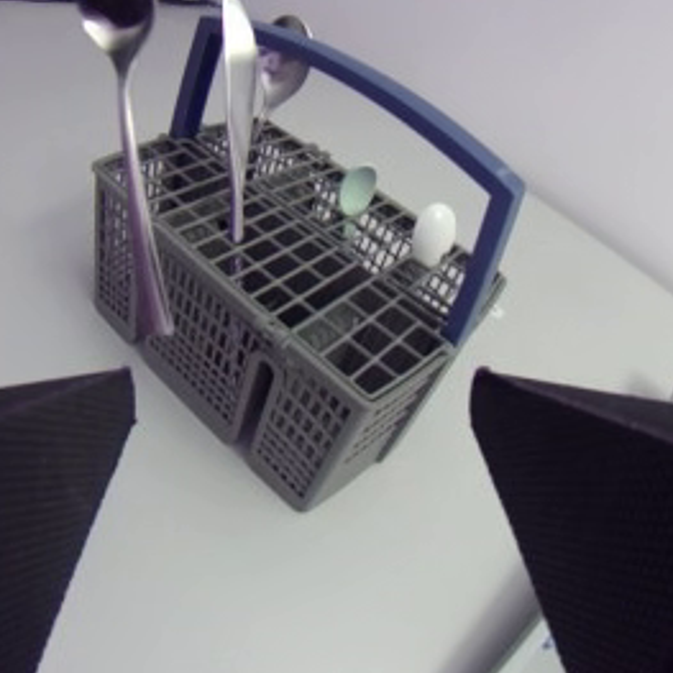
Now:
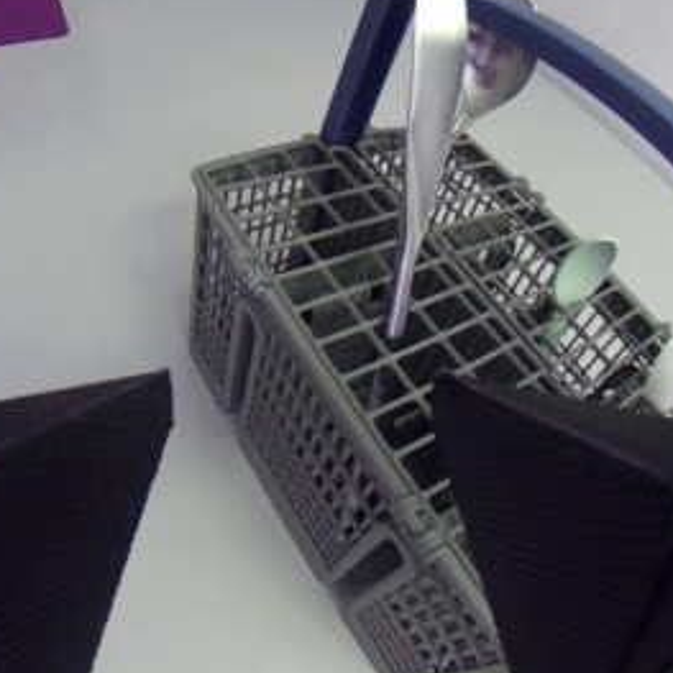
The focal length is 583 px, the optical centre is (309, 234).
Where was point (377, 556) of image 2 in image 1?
[258, 383]
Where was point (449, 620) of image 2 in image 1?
[312, 404]
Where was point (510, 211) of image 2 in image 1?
[306, 165]
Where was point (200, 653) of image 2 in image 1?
[155, 511]
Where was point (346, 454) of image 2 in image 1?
[223, 314]
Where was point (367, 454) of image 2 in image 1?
[233, 301]
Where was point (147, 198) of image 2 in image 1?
[38, 210]
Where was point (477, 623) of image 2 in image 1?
[326, 388]
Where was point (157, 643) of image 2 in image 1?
[122, 510]
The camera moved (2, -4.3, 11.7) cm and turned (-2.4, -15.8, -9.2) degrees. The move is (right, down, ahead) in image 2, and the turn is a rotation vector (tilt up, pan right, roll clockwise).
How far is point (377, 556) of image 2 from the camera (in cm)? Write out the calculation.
In image 1: (258, 383)
Lens distortion: too large to triangulate
Depth ≈ 17.6 cm
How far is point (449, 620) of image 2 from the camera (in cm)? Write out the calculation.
In image 1: (312, 404)
Lens distortion: too large to triangulate
Depth ≈ 14.4 cm
